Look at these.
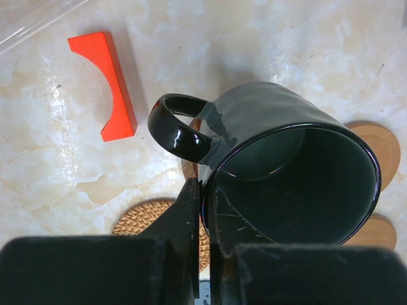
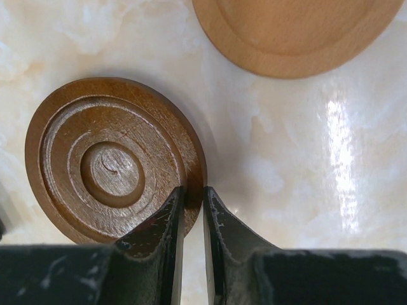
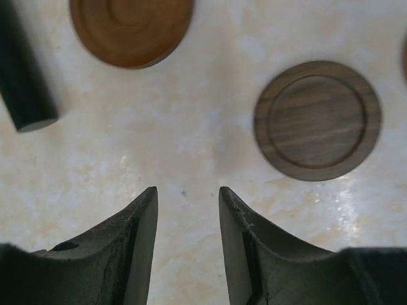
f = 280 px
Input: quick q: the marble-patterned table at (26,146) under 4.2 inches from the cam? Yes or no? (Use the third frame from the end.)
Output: No.
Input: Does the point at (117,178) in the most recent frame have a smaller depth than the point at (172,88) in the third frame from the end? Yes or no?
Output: No.
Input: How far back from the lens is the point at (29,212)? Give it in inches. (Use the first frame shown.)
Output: 10.0 inches.
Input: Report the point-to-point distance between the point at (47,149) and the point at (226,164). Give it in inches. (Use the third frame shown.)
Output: 7.2 inches.
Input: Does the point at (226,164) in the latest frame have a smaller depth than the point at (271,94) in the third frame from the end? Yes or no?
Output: No.
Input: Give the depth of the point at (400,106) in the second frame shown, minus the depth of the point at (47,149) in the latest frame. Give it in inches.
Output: -5.8 inches.
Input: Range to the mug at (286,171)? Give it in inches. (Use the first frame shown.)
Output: 7.8 inches.
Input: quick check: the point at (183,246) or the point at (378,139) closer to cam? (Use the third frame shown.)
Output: The point at (378,139).
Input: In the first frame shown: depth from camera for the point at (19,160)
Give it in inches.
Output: 9.2 inches.
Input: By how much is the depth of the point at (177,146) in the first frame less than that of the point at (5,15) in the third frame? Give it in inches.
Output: 4.4 inches.
